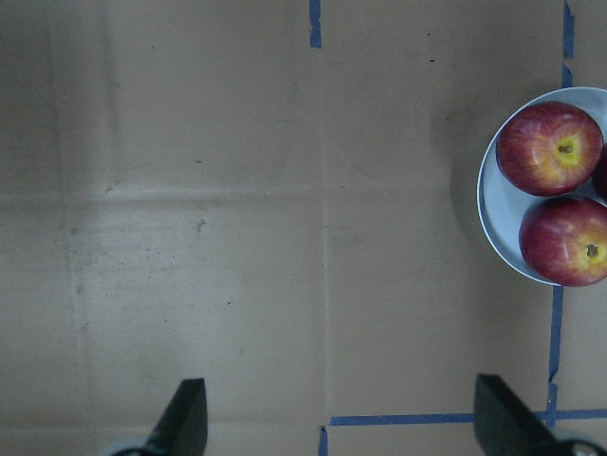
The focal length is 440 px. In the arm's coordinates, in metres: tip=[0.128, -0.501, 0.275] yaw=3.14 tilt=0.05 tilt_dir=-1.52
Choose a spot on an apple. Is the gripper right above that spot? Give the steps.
Apple: pixel (548, 146)
Where the gripper would land: (319, 270)
Gap right in the picture ≈ 0.182 m
Gap up in the picture ≈ 0.106 m
Picture right, in the arm's axes = (cos(yaw), sin(yaw)) = (cos(3.14), sin(3.14)) = (-1.000, 0.002)
Picture up, in the arm's axes = (-sin(yaw), cos(yaw)) = (-0.002, -1.000)
Move = gap right × picture right + gap up × picture up = 0.182 × (-1.000, 0.002) + 0.106 × (-0.002, -1.000) = (-0.182, -0.106) m
Target = tip + move = (0.128, -0.501) + (-0.182, -0.106) = (-0.054, -0.607) m
Distance to move = √((-0.182)² + (-0.106)²) = 0.211 m
Lined up (within 0.02 m)? 0.211 ≥ 0.02, so no
